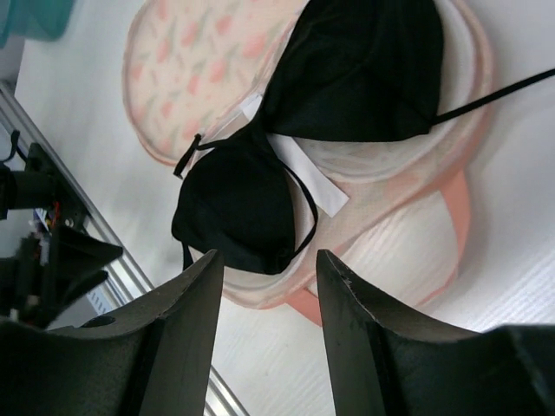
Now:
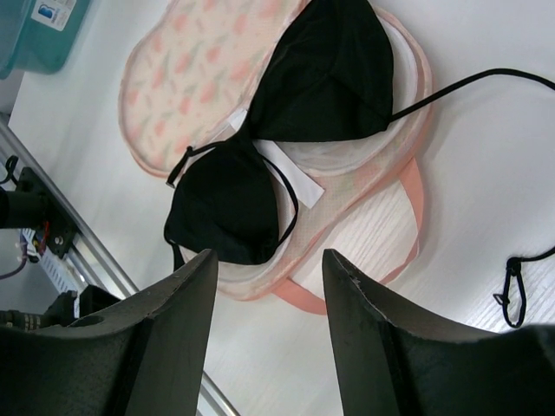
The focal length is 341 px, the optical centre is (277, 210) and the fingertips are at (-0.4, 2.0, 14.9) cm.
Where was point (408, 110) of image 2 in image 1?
[458, 111]
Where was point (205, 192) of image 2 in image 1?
[212, 194]
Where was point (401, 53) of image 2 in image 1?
[454, 34]
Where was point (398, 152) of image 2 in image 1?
[442, 161]
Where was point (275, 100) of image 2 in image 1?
[294, 90]
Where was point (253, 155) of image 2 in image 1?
[267, 153]
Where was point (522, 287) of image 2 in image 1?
out of view
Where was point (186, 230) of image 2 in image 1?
[193, 233]
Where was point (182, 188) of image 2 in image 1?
[188, 186]
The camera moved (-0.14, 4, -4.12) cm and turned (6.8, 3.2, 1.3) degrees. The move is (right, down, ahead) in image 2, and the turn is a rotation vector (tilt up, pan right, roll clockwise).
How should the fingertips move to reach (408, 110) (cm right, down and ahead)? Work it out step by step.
In image 1: (458, 111)
Lens distortion: small
Without the rotation = (458, 111) rotated by (-6.8, -3.2, -1.3) degrees = (428, 152)
Disparity in y = 152 − 110 = 42 px
Pixels from centre = 152 − 210 = -58 px
Depth = (focal length × move down − pixels from centre × move ahead) / disparity = (341 × 4 − (-58) × (-4.12)) / 42 = (1364 − 238.96) / 42 = 1125.04 / 42 = 26.8 cm
Right of the camera = (x − centre x) × depth / focal length = (408 − 277) × 26.8 / 341 = 10.3 cm
Down from the camera = (y − centre y) × depth / focal length = (110 − 210) × 26.8 / 341 = -7.9 cm
Offset = (right, down, depth) − fingertips = (10.3, -7.9, 26.8) − (-0.4, 2.0, 14.9) = (10.7, -9.9, 11.9) cm
Is that point where the fingertips would close? no
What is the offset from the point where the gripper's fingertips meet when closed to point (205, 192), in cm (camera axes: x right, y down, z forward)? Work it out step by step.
In image 1: (212, 194)
Lens distortion: small
Without the rotation = (212, 194) rotated by (-6.8, -3.2, -1.3) degrees = (192, 236)
Disparity in y = 236 − 192 = 44 px
Pixels from centre = 236 − 210 = 26 px
Depth = (focal length × move down − pixels from centre × move ahead) / disparity = (341 × 4 − 26 × (-4.12)) / 44 = (1364 − (-107.12)) / 44 = 1471.12 / 44 = 33.4 cm
Right of the camera = (x − centre x) × depth / focal length = (205 − 277) × 33.4 / 341 = -7.1 cm
Down from the camera = (y − centre y) × depth / focal length = (192 − 210) × 33.4 / 341 = -1.8 cm
Offset = (right, down, depth) − fingertips = (-7.1, -1.8, 33.4) − (-0.4, 2.0, 14.9) = (-6.7, -3.8, 18.5) cm
Is that point where the fingertips would close? no
